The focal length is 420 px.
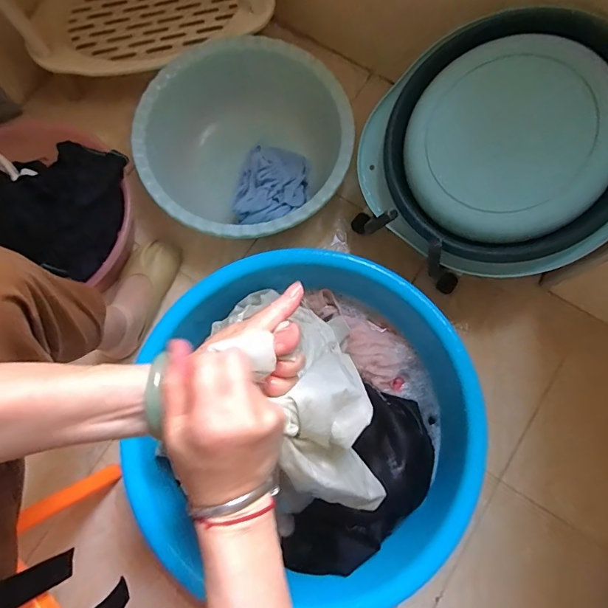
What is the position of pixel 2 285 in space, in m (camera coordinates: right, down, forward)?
(-0.243, -0.015, 0.336)

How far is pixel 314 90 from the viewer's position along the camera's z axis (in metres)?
0.767

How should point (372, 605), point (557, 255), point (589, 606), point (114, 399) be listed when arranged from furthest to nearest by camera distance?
1. point (589, 606)
2. point (557, 255)
3. point (372, 605)
4. point (114, 399)

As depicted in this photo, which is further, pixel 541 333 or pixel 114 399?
pixel 541 333

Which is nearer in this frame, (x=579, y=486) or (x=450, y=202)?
(x=450, y=202)

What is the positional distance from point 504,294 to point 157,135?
2.297 feet

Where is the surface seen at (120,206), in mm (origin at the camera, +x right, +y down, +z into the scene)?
(-300, -159, 681)

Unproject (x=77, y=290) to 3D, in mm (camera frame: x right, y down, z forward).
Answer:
(-286, -17, 525)

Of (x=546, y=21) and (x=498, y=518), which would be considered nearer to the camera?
(x=546, y=21)

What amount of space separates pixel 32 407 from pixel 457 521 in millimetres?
508

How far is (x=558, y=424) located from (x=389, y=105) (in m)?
0.602

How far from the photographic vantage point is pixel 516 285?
2.504ft

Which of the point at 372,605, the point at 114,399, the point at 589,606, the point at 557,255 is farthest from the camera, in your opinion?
the point at 589,606

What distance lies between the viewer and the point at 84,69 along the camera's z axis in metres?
0.770

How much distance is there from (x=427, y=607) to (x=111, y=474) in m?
0.557

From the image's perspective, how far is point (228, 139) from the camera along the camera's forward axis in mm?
806

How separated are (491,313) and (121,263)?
0.687 meters

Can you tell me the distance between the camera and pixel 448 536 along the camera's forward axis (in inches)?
21.10

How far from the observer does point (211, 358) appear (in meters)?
0.274

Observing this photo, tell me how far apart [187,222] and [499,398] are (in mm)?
622

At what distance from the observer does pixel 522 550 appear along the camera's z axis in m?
0.676

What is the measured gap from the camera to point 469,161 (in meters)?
0.594

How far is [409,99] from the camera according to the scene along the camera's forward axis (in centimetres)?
62.7
